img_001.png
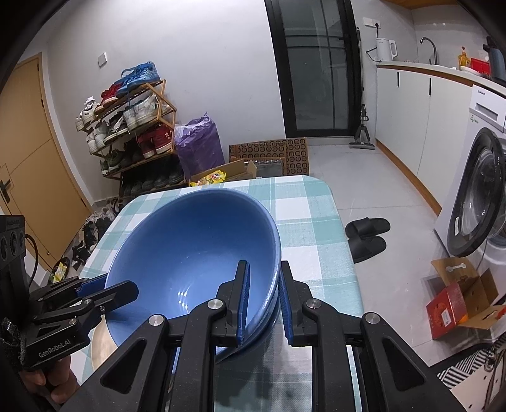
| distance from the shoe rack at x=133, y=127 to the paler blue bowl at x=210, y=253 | 46.2 inches |
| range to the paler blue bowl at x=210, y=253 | 8.3 inches |
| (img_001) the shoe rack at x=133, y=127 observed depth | 35.4 inches |
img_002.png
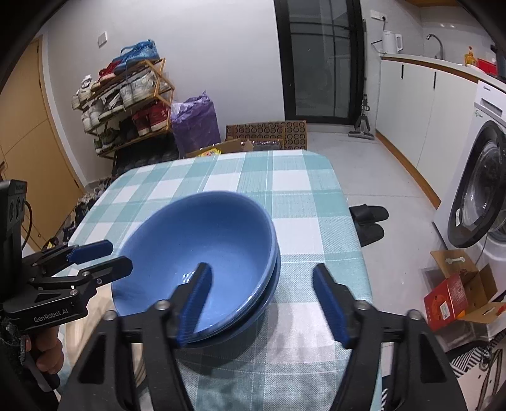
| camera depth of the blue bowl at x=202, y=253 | 9.6 inches |
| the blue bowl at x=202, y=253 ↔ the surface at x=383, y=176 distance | 58.6 inches |
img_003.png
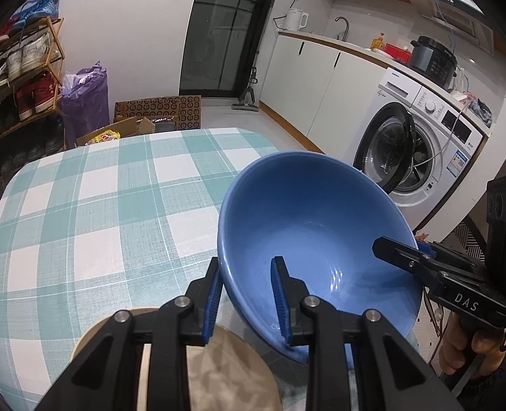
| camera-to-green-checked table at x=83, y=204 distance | 9.7 inches |
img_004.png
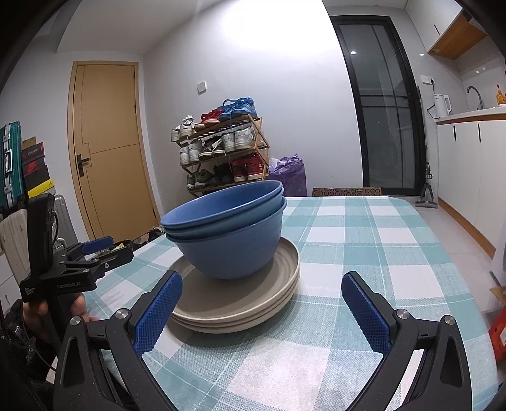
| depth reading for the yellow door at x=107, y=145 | 63.1 inches |
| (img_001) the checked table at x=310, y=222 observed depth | 17.3 inches |
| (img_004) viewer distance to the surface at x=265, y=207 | 8.6 inches |
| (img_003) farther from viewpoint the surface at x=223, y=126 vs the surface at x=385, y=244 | The surface at x=223, y=126 |
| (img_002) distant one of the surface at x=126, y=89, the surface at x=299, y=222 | The surface at x=126, y=89 |
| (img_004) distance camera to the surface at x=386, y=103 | 60.8 inches |
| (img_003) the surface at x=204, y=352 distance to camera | 6.1 inches |
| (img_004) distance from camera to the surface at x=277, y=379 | 5.5 inches |
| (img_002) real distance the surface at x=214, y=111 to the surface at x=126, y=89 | 23.7 inches |
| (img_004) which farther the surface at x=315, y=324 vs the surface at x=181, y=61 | The surface at x=181, y=61 |
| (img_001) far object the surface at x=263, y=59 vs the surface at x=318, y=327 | The surface at x=263, y=59 |
